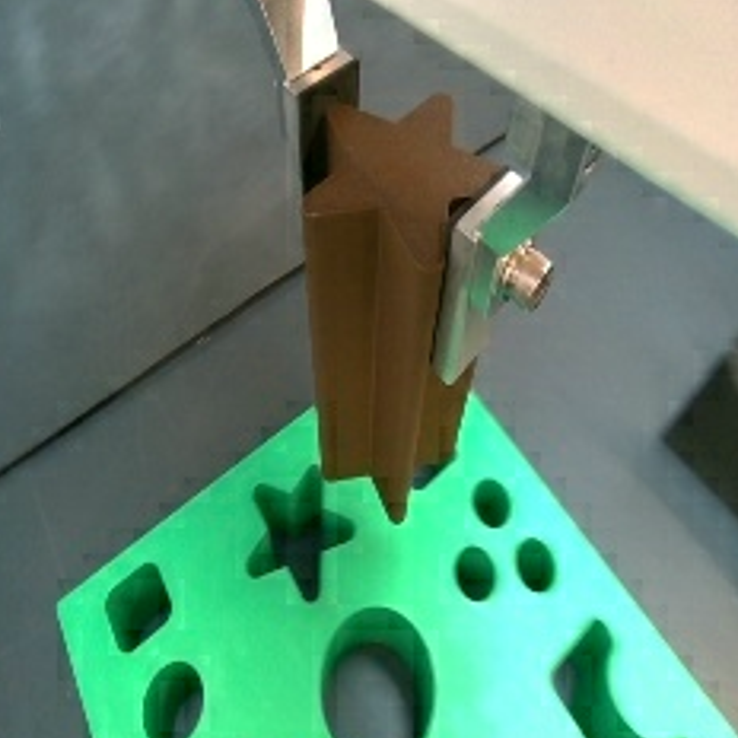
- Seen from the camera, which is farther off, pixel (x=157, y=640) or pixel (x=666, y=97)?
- Pixel (x=157, y=640).
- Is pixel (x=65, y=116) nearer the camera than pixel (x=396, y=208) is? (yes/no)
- No.
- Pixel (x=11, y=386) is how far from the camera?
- 30.1 cm.
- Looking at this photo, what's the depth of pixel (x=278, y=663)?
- 22.0 cm.
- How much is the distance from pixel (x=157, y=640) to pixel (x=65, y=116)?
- 24.4 cm.
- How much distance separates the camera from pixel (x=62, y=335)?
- 31.3 cm.
